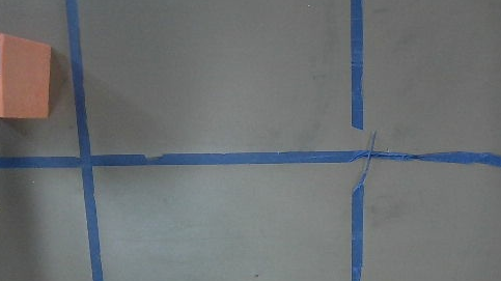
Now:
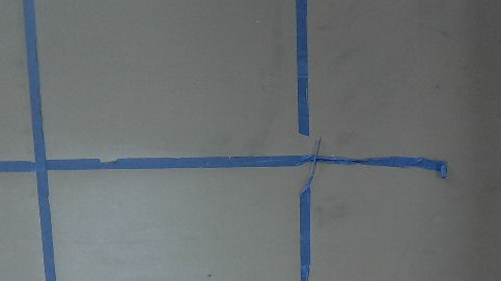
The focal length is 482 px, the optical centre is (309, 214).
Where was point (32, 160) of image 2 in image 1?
[77, 155]
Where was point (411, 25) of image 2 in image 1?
[479, 5]
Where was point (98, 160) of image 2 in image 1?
[143, 155]
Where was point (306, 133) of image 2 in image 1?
[360, 126]
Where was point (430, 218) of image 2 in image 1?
[495, 218]
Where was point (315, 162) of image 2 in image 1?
[370, 158]
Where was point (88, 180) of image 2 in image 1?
[133, 177]
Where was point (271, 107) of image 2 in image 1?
[322, 98]
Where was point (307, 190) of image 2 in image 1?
[360, 187]
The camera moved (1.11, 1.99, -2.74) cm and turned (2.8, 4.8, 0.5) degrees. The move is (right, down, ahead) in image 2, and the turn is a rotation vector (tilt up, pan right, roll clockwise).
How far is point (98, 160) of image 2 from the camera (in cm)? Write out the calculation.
Match in image 1: (143, 155)
Lens distortion: small
Without the rotation = (143, 155) rotated by (-2.8, -4.8, -0.5) degrees = (97, 179)
Shift in y = 179 - 160 = 19 px
Pixels from centre = 179 - 214 = -35 px
Depth = (focal length × move down - pixels from centre × move ahead) / shift = (482 × 1.99 - (-35) × (-2.74)) / 19 = (959.18 - 95.9) / 19 = 863.28 / 19 = 45.4 cm
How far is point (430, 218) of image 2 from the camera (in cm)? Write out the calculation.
Match in image 1: (495, 218)
Lens distortion: small
Without the rotation = (495, 218) rotated by (-2.8, -4.8, -0.5) degrees = (450, 240)
Shift in y = 240 - 218 = 22 px
Pixels from centre = 240 - 214 = 26 px
Depth = (focal length × move down - pixels from centre × move ahead) / shift = (482 × 1.99 - 26 × (-2.74)) / 22 = (959.18 - (-71.24)) / 22 = 1030.42 / 22 = 46.8 cm
